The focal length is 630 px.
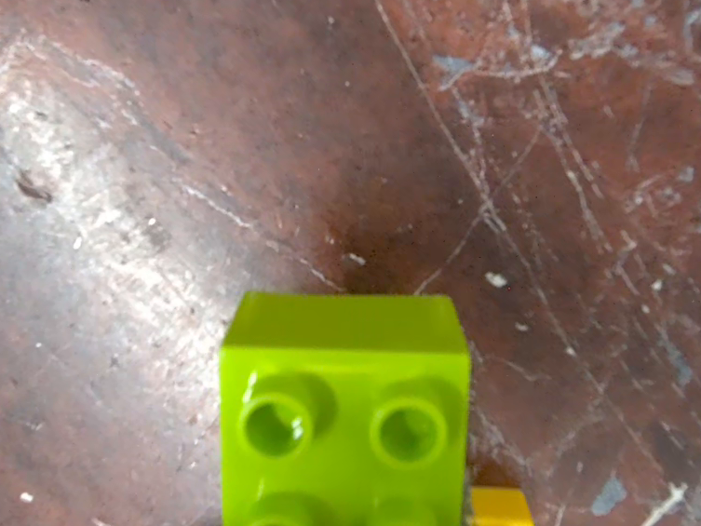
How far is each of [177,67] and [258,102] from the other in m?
0.016

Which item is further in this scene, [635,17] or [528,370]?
[528,370]

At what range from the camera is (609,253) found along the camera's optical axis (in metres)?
0.118

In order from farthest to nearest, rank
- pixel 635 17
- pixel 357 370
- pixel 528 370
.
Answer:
1. pixel 528 370
2. pixel 635 17
3. pixel 357 370

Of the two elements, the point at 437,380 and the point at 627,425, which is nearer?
the point at 437,380

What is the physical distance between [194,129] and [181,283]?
1.11 inches

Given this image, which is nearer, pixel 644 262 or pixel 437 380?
pixel 437 380

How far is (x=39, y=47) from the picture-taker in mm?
109

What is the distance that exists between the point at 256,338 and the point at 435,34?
59 mm

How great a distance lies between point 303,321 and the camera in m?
0.086

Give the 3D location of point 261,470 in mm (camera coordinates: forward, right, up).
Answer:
(82, -11, -24)

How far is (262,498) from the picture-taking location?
0.083 metres

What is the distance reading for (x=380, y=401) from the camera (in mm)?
79

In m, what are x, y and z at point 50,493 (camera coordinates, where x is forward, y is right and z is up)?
(0.138, -0.064, -0.045)

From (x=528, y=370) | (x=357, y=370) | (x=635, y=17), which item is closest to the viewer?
(x=357, y=370)

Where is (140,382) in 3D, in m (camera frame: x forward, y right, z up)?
(0.129, -0.043, -0.022)

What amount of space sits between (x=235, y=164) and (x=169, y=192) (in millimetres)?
14

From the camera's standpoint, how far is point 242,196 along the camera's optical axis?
0.382 ft

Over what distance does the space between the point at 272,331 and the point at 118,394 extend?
0.063m

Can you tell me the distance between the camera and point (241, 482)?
0.082m

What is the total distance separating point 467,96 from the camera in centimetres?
10.9

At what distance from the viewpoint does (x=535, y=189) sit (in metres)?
0.114
